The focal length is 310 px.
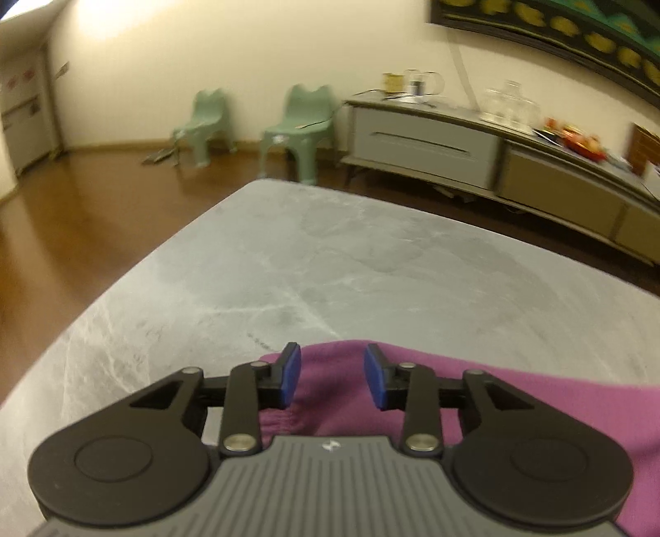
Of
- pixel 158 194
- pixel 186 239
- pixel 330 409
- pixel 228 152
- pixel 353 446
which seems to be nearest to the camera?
pixel 353 446

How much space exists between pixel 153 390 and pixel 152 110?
2.71 meters

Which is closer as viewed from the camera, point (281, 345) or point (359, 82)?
point (281, 345)

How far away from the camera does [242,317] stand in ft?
0.77

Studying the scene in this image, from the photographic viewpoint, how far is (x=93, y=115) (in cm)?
214.3

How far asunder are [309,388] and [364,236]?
0.635 ft

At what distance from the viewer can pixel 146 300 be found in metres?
0.24

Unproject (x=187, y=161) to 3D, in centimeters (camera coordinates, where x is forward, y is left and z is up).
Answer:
(182.7, 100.0, 83.3)

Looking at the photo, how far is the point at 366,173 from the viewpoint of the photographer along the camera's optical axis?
58.23 inches

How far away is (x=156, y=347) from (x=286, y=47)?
172.1 cm

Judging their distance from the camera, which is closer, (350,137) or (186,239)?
(186,239)

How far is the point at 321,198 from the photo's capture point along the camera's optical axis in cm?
38.0

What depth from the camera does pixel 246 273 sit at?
273mm

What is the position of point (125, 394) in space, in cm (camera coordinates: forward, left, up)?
(17.5, 14.9, -7.9)

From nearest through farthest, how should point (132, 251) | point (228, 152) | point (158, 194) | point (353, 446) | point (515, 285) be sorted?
1. point (353, 446)
2. point (515, 285)
3. point (132, 251)
4. point (158, 194)
5. point (228, 152)

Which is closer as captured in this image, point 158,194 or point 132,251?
point 132,251

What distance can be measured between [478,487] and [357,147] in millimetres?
1346

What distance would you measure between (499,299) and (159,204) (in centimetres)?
161.3

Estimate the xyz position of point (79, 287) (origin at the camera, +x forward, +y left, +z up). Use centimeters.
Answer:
(94.9, 103.7, -1.4)

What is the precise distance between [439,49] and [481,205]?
2.507 feet

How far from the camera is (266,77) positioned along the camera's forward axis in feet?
4.80

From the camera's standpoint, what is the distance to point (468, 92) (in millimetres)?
1134

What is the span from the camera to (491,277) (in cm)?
26.7
